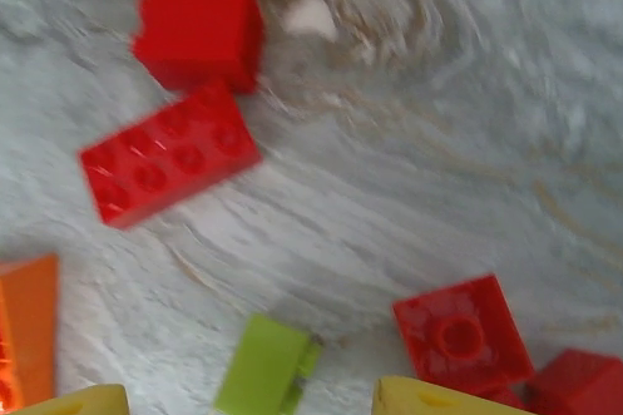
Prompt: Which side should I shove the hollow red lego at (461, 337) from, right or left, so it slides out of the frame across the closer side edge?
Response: Left

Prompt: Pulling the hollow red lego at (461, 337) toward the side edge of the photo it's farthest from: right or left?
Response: Left

